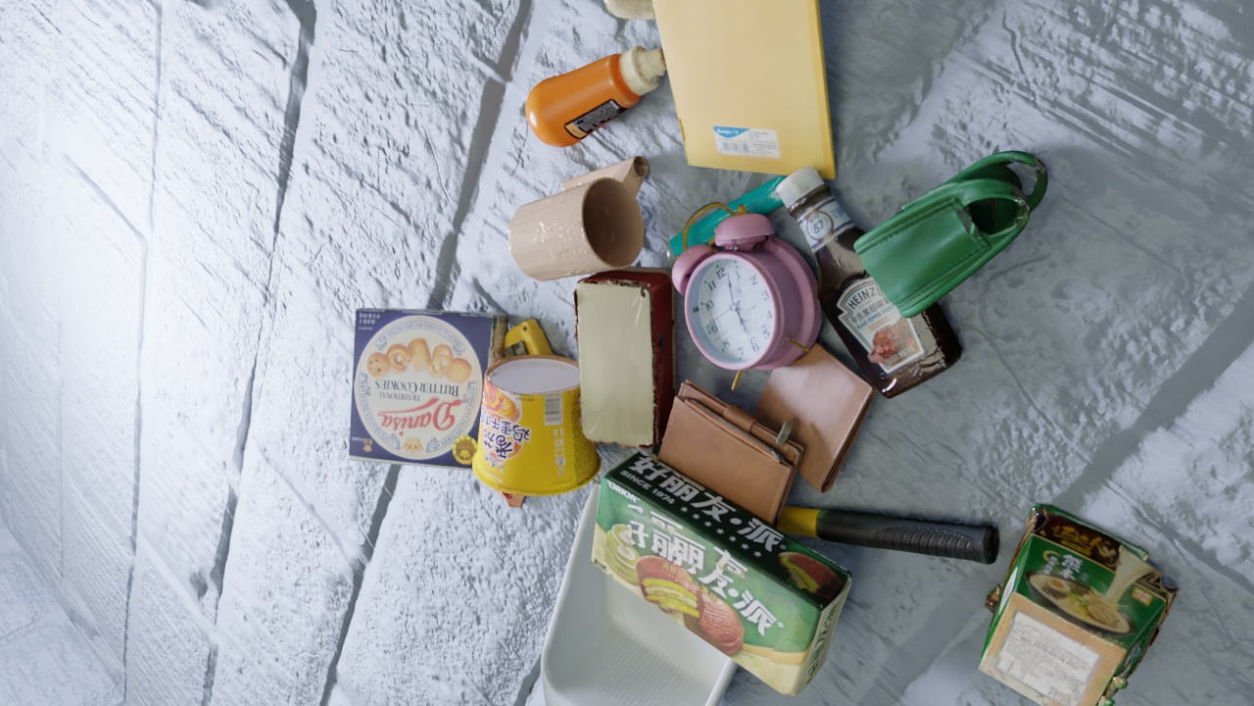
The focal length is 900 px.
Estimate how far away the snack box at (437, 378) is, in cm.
104.4
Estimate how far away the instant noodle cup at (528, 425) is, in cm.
94.7
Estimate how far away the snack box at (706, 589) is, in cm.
82.8
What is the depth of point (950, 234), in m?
0.593
